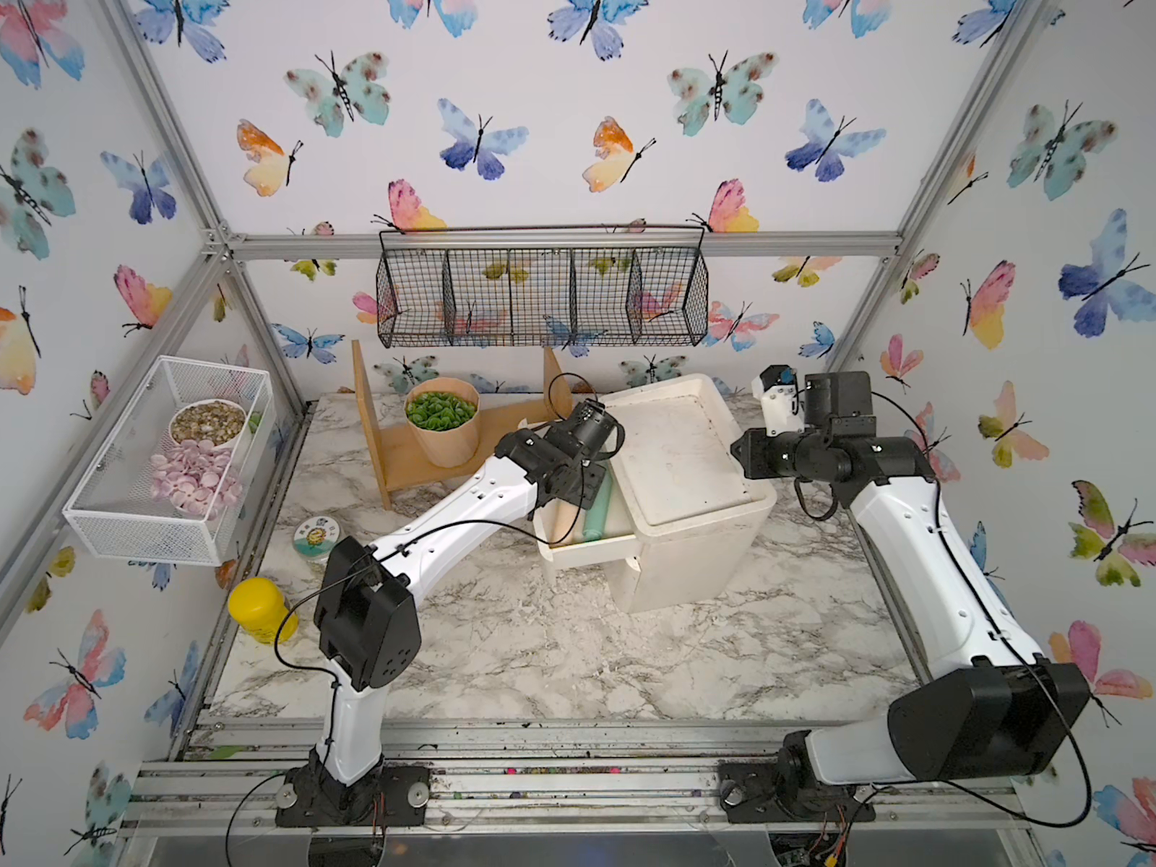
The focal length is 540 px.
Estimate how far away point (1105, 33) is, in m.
0.710
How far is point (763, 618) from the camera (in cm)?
91.9
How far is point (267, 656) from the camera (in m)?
0.877
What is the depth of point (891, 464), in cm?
53.1
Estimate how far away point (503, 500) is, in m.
0.558
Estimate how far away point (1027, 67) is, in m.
0.738
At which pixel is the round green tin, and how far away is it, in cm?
(316, 537), 92.1 cm
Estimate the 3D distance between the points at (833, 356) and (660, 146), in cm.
59.5
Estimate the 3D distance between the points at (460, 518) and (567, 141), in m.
0.655
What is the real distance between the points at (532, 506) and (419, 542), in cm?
14.2
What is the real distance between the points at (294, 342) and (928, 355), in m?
1.194
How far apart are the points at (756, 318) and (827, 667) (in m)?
0.664
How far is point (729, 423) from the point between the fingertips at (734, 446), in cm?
4.0
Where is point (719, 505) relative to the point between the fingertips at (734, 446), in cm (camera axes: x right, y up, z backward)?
-3.9, -8.3, 5.0
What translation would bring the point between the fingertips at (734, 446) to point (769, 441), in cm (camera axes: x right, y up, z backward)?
0.5, 0.4, 10.9
